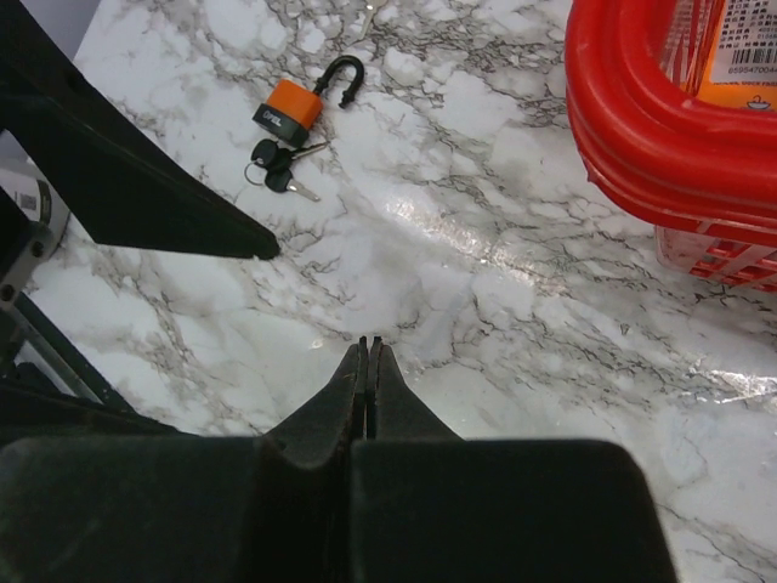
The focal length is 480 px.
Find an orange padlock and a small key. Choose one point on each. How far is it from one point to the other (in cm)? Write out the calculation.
Orange padlock: at (293, 108), depth ≈ 36.8 cm
Small key: at (282, 181), depth ≈ 38.5 cm
Difference across the image ≈ 5.4 cm
Depth difference = 38.5 − 36.8 = 1.7 cm
Distance = √(difference across the image² + depth difference²) = √(5.4² + 1.7²) = 5.7 cm
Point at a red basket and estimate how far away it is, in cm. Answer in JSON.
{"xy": [684, 163], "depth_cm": 6.4}
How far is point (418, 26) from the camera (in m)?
0.357
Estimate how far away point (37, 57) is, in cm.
13.5
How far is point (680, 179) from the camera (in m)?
0.065
